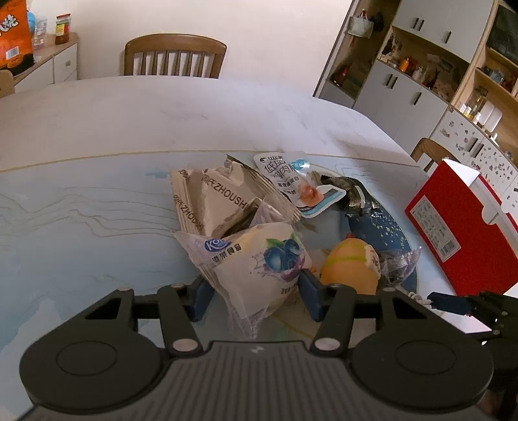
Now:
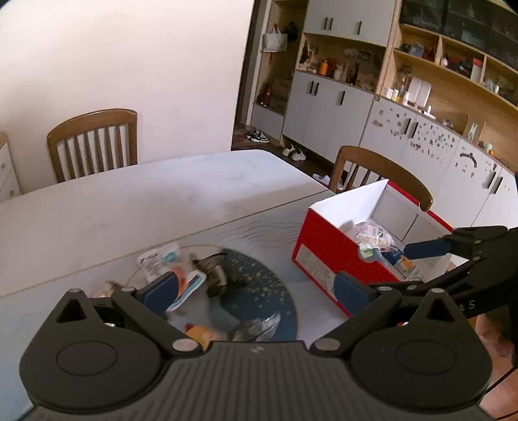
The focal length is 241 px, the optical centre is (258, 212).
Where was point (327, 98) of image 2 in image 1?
[403, 94]
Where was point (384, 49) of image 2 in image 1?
[468, 64]
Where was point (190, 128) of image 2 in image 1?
[274, 78]
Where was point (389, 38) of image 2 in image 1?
[474, 56]
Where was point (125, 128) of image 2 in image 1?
[210, 58]
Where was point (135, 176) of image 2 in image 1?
[239, 89]
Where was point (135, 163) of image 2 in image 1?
hidden
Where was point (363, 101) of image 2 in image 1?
[437, 108]
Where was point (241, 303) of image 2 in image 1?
[369, 235]
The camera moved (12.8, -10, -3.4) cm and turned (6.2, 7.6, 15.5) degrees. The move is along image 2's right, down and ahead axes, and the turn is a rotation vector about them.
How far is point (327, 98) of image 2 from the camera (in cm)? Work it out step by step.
Same point in image 1: (403, 94)
Lens distortion: too large to triangulate
Estimated depth: about 214.8 cm
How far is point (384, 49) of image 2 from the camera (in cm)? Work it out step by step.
Same point in image 1: (468, 64)
Lens distortion: too large to triangulate
Estimated depth: about 155.1 cm
